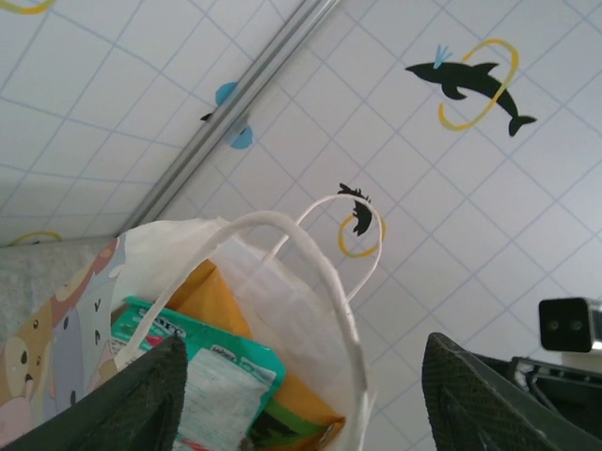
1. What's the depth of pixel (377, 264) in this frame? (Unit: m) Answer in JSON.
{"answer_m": 0.57}
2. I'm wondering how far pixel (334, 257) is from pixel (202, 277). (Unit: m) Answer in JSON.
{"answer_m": 0.31}
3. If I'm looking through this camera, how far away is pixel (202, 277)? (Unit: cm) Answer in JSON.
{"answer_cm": 30}
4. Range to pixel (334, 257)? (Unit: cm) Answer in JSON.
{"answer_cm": 59}
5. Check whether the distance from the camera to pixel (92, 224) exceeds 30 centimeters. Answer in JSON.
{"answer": true}
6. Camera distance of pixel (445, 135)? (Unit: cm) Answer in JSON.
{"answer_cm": 53}
